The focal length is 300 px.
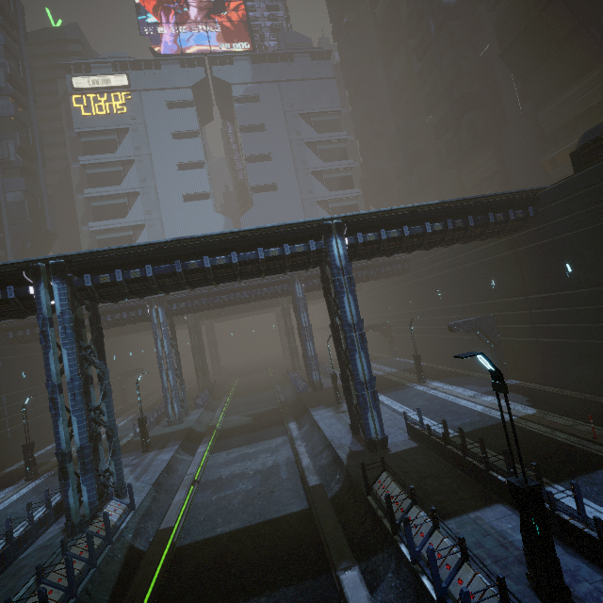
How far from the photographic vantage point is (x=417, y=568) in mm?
8148

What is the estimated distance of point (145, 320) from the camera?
2892 cm

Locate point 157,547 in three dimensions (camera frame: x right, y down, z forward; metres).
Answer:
(-5.58, 9.58, 11.72)

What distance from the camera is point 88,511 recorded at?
13.0 metres

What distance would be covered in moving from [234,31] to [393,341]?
6621 cm

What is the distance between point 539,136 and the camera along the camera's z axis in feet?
103

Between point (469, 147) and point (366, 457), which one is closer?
point (366, 457)

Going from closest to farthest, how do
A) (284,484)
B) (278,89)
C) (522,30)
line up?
(284,484)
(522,30)
(278,89)

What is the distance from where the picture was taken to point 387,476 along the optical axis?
454 inches

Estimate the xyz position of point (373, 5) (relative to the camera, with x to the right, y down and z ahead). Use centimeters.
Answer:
(1342, -5516, 5612)

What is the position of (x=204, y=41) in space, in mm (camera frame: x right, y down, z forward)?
(-18548, -49854, 57906)

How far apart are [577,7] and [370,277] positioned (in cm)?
2779

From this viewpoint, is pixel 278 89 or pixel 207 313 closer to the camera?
pixel 207 313

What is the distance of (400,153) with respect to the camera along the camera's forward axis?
52750 millimetres

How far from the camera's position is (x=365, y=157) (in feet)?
211

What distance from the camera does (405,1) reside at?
48.7 meters

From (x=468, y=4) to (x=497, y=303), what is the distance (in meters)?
40.6

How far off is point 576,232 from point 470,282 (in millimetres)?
8907

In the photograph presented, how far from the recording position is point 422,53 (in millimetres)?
42188

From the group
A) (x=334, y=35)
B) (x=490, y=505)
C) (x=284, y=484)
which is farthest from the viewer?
(x=334, y=35)

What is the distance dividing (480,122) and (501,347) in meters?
28.9

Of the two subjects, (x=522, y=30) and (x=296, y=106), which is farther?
(x=296, y=106)

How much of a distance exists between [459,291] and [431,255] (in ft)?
15.4
